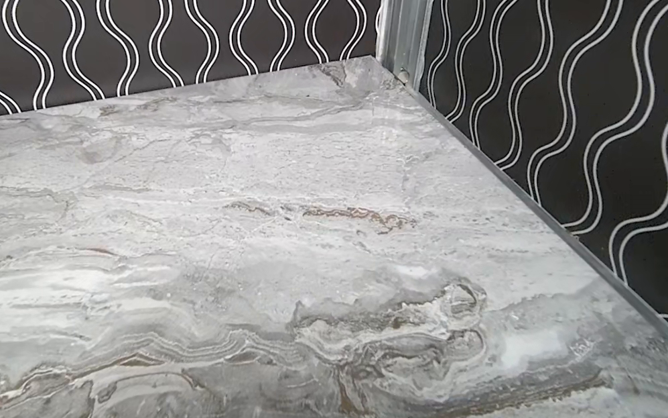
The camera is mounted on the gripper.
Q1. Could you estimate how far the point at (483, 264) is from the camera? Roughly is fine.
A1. 27 cm

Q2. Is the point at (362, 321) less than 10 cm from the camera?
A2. no

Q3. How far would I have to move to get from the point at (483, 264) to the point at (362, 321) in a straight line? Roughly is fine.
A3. 8 cm

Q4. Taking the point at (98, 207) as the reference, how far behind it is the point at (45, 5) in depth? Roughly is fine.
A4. 8 cm

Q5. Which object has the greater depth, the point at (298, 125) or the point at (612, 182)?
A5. the point at (298, 125)

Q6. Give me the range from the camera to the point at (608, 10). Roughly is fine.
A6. 30 cm

